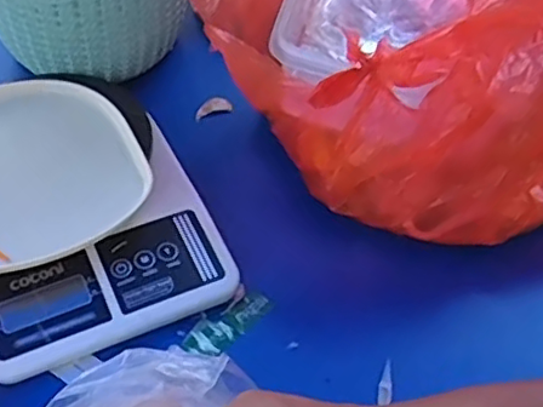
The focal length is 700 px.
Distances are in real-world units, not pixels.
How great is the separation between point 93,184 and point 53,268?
0.061 m

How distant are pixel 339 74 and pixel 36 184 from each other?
20.3cm

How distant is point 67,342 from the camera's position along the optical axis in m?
0.399

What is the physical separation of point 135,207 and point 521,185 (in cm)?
24.2

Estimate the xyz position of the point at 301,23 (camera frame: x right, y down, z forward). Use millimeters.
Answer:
(20, -126, 495)

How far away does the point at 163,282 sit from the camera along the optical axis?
16.71 inches

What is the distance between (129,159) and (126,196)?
2.7cm

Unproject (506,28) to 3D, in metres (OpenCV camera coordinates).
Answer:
(0.133, -0.101, 0.415)

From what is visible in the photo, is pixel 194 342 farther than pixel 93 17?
No

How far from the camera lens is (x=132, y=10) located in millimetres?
497

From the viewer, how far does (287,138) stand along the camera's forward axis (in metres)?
0.492

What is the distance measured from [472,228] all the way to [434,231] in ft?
0.074

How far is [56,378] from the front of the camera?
0.397m

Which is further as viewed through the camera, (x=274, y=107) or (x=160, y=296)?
(x=274, y=107)

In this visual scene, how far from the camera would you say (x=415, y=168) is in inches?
16.64

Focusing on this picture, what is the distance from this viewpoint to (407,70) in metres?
0.395

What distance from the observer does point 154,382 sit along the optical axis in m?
0.331

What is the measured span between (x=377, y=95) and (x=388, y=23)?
0.453 ft

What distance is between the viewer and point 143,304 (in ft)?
1.369

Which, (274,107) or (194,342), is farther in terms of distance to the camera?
(274,107)

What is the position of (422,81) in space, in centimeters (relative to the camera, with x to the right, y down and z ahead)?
(8.3, -6.8, 39.8)
